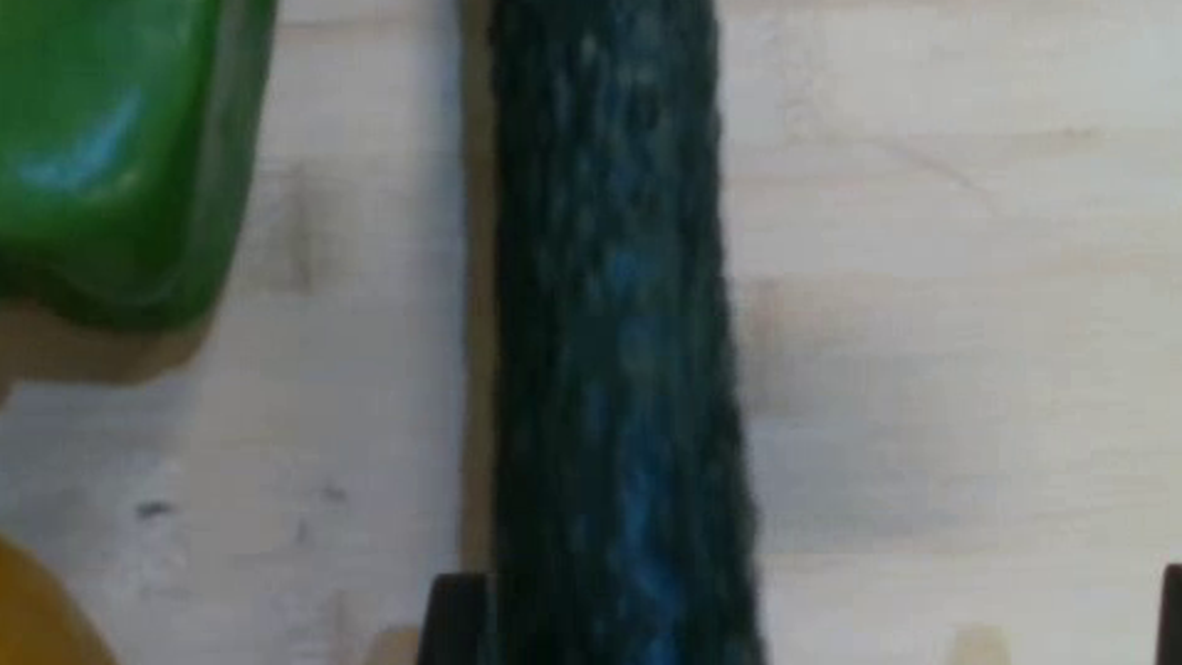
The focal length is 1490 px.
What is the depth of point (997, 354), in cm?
25.1
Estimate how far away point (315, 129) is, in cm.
25.1
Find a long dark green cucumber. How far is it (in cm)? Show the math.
Position in the image: (621, 510)
Endpoints: (499, 318), (726, 300)
Size in the image = √((726 - 499)² + (318 - 300)²) = 228 px
True size ≈ 3.3 cm
Depth = focal length · true size / size in the image = 1490 · 3.3 / 228 = 21.6 cm
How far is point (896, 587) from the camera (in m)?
0.242
